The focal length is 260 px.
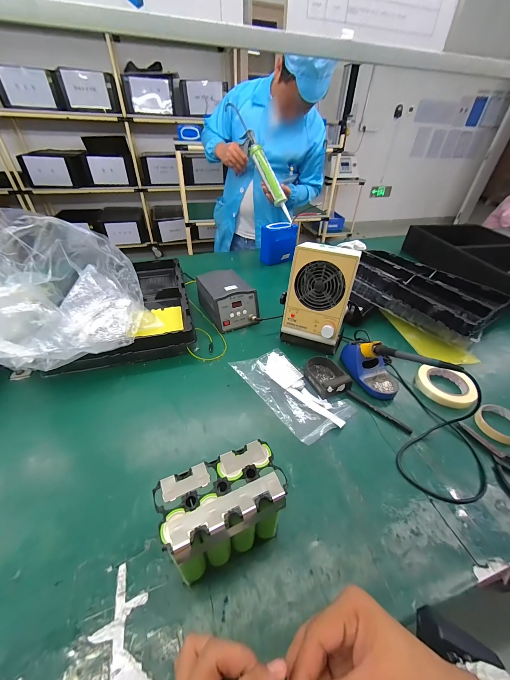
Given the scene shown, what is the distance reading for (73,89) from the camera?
71.86 inches

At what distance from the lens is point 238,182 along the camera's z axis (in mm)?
1118

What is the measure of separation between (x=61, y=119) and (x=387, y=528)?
292.5 cm

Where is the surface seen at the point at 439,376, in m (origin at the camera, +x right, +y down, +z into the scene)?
(0.436, 0.085, 0.617)

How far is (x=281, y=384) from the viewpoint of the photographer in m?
0.564

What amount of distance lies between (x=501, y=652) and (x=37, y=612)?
1.254 metres

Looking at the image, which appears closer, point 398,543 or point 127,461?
point 398,543

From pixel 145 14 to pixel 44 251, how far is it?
42.6 centimetres

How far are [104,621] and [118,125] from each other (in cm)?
277.3

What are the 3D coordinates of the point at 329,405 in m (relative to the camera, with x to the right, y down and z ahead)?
(0.152, 0.134, 0.535)

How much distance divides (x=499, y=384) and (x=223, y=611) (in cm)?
68.3

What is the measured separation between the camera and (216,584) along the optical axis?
12.82 inches

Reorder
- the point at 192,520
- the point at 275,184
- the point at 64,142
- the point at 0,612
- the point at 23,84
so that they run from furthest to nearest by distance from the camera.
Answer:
1. the point at 64,142
2. the point at 23,84
3. the point at 275,184
4. the point at 0,612
5. the point at 192,520

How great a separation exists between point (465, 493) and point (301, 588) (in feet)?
0.985

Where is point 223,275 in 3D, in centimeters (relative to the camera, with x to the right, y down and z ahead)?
(-9.7, -19.9, 80.5)

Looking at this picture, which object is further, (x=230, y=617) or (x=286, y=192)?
(x=286, y=192)

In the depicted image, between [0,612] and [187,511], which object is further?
[0,612]

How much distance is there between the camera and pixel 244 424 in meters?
0.508

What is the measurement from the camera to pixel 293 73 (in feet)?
2.562

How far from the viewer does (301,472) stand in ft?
1.437

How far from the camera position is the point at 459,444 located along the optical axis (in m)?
0.487

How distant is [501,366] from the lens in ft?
2.080

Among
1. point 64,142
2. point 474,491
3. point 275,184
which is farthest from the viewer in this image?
point 64,142
